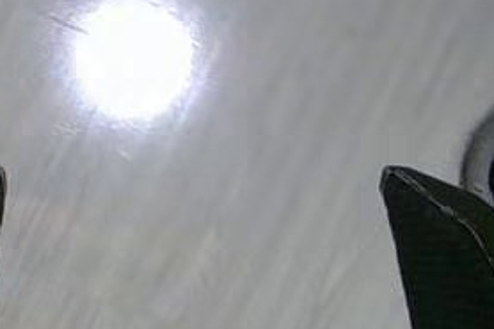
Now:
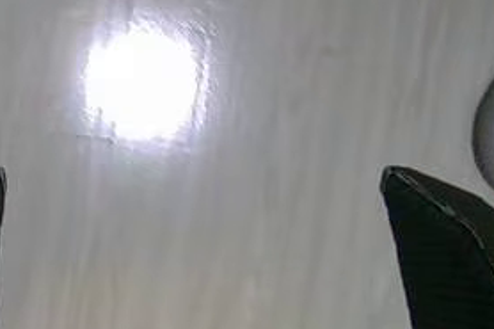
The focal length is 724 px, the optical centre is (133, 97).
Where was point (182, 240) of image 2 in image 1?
[155, 172]
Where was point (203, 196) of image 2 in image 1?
[189, 134]
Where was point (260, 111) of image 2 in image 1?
[268, 68]
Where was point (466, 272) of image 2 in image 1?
on the gripper
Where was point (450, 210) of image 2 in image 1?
on the gripper
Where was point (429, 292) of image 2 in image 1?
on the gripper
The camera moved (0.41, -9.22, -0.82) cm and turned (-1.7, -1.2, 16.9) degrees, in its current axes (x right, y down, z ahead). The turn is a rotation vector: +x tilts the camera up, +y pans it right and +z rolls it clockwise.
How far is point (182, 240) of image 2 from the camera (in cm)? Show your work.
Match in image 1: (155, 172)
Lens distortion: small
Without the rotation = (155, 172) rotated by (1.7, 1.2, -16.9) degrees = (188, 139)
Disparity in y = 139 - 240 = -101 px
Pixels from centre = 139 - 97 = 42 px
Depth = (focal length * move down - pixels from centre * move ahead) / disparity = (724 * (-9.22) - 42 * (-0.82)) / (-101) = (-6675.28 - (-34.44)) / (-101) = -6640.84 / (-101) = 65.8 cm
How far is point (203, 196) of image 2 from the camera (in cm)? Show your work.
Match in image 1: (189, 134)
Lens distortion: small
Without the rotation = (189, 134) rotated by (1.7, 1.2, -16.9) degrees = (209, 93)
Disparity in y = 93 - 196 = -103 px
Pixels from centre = 93 - 97 = -4 px
Depth = (focal length * move down - pixels from centre * move ahead) / disparity = (724 * (-9.22) - (-4) * (-0.82)) / (-103) = (-6675.28 - 3.28) / (-103) = -6678.56 / (-103) = 64.8 cm
